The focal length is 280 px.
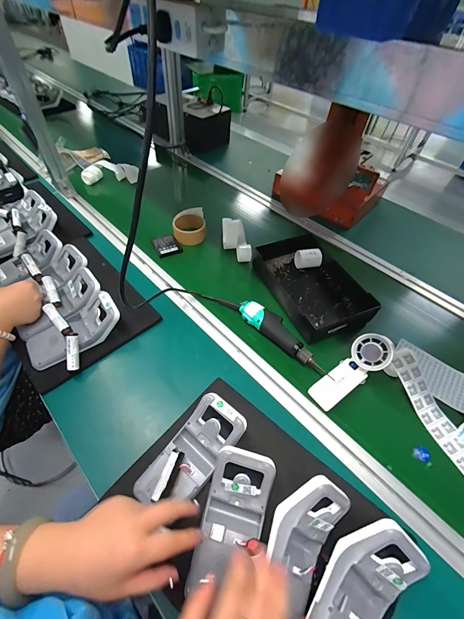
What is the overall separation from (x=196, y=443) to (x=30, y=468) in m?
1.13

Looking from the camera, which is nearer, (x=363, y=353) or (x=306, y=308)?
(x=363, y=353)

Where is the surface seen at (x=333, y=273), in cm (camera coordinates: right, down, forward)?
(23.9, -8.3, 67.8)

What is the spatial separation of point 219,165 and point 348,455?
110.1 cm

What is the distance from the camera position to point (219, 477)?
1.154 feet

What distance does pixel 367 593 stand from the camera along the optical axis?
0.31 meters

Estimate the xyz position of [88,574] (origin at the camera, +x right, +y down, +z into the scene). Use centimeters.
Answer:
(-13.5, 24.9, 23.9)

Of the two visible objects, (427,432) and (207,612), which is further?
(427,432)

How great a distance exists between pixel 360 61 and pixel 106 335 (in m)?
0.55

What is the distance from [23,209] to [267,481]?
0.84 metres

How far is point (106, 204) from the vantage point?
942mm

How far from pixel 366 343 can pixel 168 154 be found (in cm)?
95.4

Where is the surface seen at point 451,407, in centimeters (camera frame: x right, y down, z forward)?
(37.7, 17.2, 48.8)

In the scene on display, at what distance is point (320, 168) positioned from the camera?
792mm

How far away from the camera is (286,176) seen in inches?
33.67

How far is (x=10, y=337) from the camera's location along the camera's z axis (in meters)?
0.45

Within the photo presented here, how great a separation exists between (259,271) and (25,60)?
1.98 metres

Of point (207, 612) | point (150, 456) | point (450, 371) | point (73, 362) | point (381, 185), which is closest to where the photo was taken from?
point (207, 612)

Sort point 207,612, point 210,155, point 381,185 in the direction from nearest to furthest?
point 207,612
point 381,185
point 210,155

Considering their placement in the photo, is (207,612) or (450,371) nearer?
(207,612)

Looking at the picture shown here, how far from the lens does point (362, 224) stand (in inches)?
33.13

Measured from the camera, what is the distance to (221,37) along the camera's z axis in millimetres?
454

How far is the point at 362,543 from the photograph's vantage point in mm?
299
